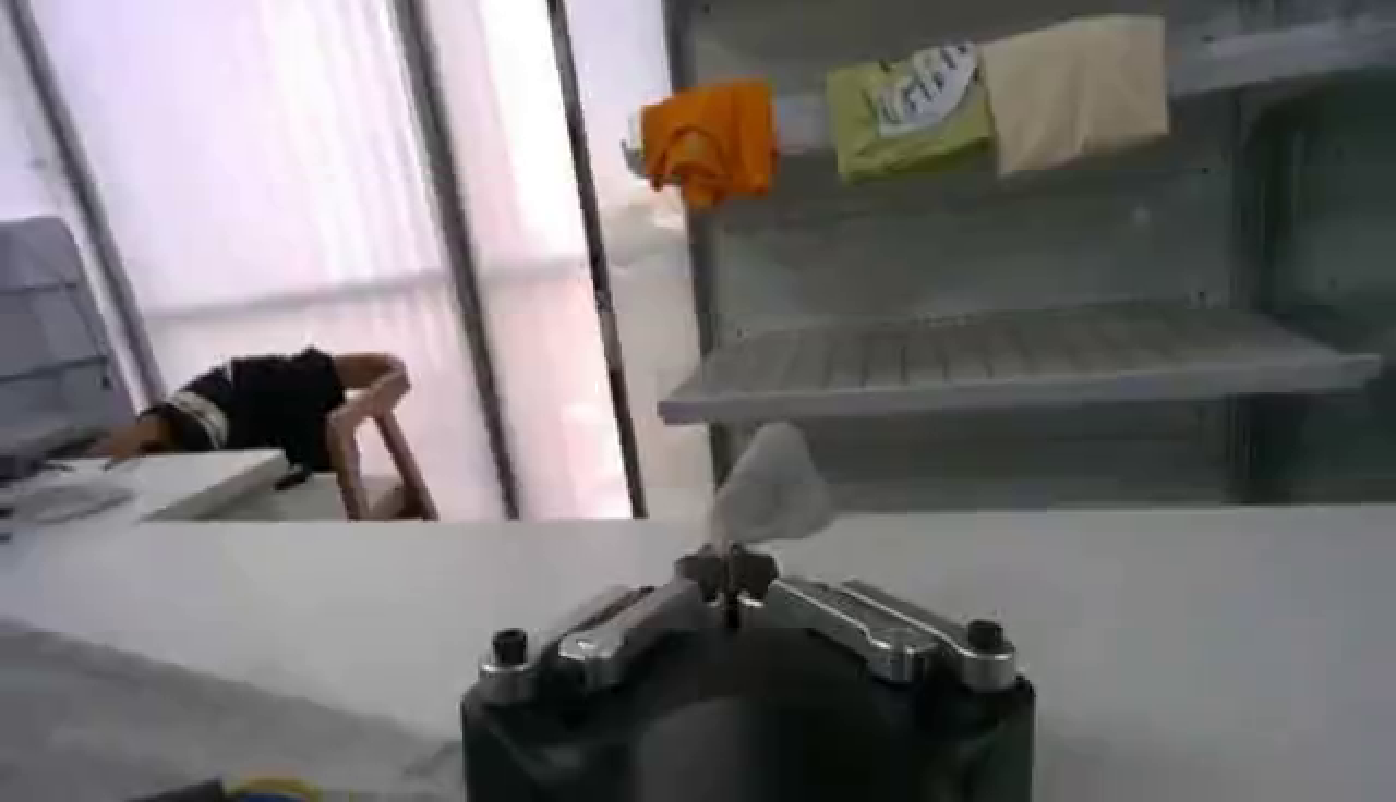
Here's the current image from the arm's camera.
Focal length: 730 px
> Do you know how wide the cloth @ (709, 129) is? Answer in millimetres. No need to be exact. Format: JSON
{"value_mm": 180}
